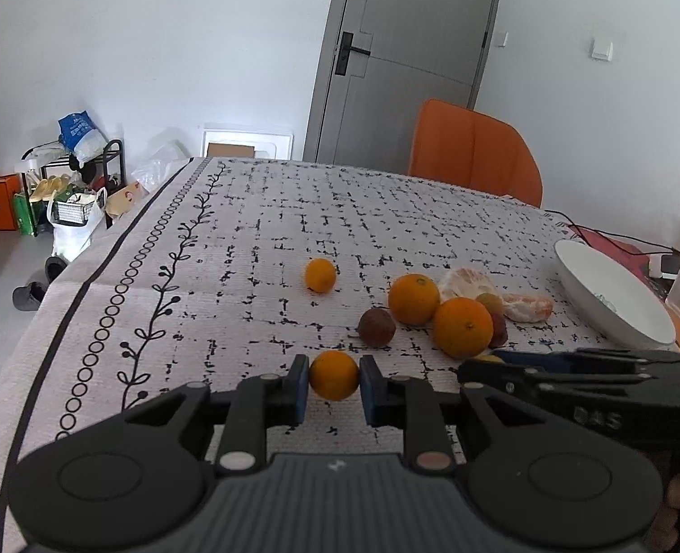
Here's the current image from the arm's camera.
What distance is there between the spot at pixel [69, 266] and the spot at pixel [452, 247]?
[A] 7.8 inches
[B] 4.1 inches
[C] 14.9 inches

[C] 14.9 inches

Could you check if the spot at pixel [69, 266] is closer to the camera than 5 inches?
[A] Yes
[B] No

[B] No

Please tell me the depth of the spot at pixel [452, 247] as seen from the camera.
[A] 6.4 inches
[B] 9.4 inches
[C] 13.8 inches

[C] 13.8 inches

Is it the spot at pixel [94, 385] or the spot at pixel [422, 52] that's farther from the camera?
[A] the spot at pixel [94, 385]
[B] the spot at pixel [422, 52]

[B] the spot at pixel [422, 52]

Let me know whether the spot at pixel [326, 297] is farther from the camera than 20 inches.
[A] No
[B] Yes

[A] No

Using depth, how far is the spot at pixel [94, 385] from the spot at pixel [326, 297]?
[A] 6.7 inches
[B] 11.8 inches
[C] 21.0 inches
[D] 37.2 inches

[A] 6.7 inches

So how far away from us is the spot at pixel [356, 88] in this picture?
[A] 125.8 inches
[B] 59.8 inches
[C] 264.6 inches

[B] 59.8 inches

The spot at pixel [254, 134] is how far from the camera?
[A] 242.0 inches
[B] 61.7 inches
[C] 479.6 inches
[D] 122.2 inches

[B] 61.7 inches

